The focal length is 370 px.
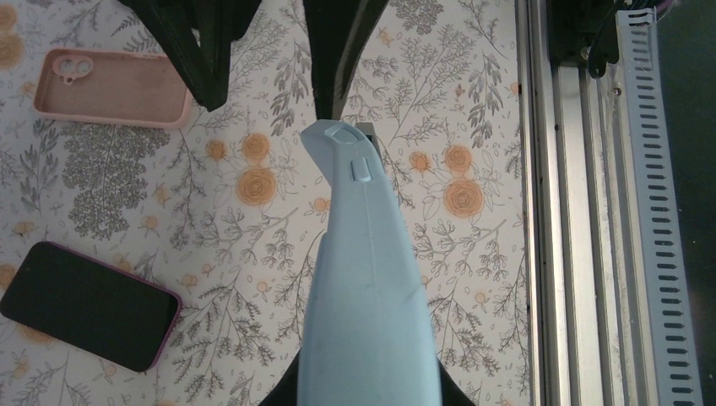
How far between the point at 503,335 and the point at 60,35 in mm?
542

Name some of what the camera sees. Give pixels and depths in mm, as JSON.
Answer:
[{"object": "empty pink case", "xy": [110, 89], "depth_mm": 369}, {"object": "worktop", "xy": [473, 279], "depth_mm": 345}, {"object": "blue case", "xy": [363, 279], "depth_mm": 62}]

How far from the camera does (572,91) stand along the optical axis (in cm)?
38.6

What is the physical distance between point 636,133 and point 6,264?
0.628 meters

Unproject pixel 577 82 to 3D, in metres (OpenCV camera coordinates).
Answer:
(0.233, -0.128, 0.388)

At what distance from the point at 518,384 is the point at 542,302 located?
0.254ft

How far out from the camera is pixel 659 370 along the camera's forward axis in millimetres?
328

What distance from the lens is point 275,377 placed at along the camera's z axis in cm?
32.2

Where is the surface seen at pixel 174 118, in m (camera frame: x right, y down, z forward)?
(-0.186, -0.083, 0.364)

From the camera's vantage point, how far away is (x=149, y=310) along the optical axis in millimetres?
323

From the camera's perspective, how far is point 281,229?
349 mm

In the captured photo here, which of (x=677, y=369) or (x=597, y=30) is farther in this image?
(x=597, y=30)

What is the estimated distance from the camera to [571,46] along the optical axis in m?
0.389

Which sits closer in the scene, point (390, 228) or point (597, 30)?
point (390, 228)

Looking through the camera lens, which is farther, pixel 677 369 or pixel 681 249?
pixel 681 249

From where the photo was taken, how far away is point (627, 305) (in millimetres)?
339

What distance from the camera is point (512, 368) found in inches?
12.98

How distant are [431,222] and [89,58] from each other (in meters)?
0.388
